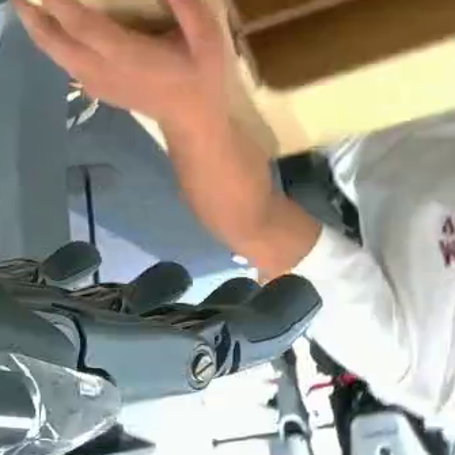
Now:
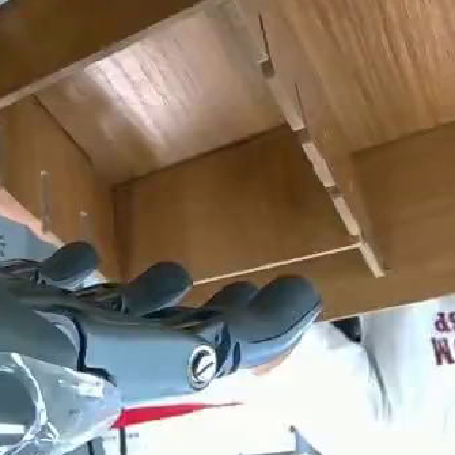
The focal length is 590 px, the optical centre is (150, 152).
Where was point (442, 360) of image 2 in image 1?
[450, 261]
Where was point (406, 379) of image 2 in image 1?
[416, 281]
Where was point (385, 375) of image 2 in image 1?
[396, 278]
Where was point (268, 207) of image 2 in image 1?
out of view
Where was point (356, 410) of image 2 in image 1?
[369, 311]
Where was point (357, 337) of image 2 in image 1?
[366, 247]
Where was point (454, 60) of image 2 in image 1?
out of view
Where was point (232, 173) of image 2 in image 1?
out of view
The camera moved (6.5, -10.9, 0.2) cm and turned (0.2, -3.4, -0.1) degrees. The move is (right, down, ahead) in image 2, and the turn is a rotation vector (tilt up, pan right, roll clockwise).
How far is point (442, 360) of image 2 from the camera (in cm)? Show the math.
Match in image 1: (450, 261)
Lens distortion: small
With the camera's turn undone = (450, 261) rotated by (-0.2, 3.4, 0.1) degrees = (496, 267)
Shift in y = 267 - 360 = -93 px
Pixels from centre = 267 - 152 = 115 px
Depth = (focal length · move down - pixels from centre · move ahead) / shift = (590 · (-10.9) - 115 · 0.2) / (-93) = (-6431 - 23) / (-93) = -6454 / (-93) = 69.4 cm
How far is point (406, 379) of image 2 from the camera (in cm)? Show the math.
Match in image 1: (416, 281)
Lens distortion: small
With the camera's turn undone = (416, 281) rotated by (-0.2, 3.4, 0.1) degrees = (459, 287)
Shift in y = 287 - 379 = -92 px
Pixels from centre = 287 - 152 = 135 px
Depth = (focal length · move down - pixels from centre · move ahead) / shift = (590 · (-10.9) - 135 · 0.2) / (-92) = (-6431 - 27) / (-92) = -6458 / (-92) = 70.2 cm
